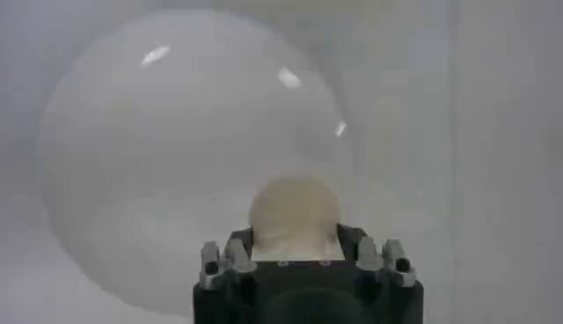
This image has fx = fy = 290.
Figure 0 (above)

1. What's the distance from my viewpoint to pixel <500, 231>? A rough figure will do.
~44 centimeters
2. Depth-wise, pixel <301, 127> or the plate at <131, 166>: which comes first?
The plate at <131, 166>
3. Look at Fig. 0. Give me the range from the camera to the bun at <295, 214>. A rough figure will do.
~19 centimeters
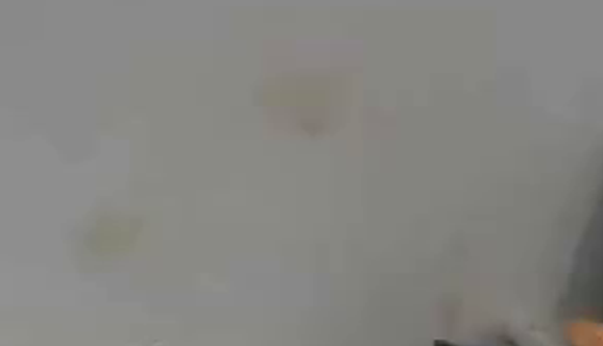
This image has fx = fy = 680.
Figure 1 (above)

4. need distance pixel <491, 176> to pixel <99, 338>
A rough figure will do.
~43 centimeters
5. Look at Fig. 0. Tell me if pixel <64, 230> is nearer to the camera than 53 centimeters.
Yes
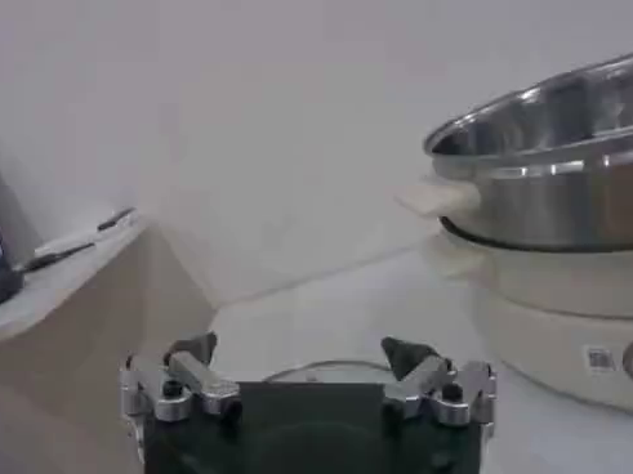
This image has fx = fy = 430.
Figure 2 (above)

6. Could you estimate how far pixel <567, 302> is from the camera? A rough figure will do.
~33 centimeters
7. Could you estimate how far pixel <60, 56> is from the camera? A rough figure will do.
~65 centimeters
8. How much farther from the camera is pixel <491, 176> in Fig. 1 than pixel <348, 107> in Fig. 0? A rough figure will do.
36 centimeters
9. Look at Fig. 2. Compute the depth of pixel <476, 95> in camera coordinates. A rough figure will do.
~67 centimeters
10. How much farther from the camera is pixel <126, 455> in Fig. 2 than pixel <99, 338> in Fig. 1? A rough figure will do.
26 centimeters
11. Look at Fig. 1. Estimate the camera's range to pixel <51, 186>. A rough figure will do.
~62 centimeters
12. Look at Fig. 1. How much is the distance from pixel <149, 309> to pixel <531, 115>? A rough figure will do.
~44 centimeters
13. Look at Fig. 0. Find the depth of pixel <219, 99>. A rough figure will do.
~31 centimeters
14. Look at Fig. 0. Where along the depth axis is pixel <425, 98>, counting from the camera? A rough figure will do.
~40 centimeters
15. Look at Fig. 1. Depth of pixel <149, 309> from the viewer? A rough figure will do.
~66 centimeters
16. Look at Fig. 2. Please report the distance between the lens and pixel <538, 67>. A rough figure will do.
~64 centimeters
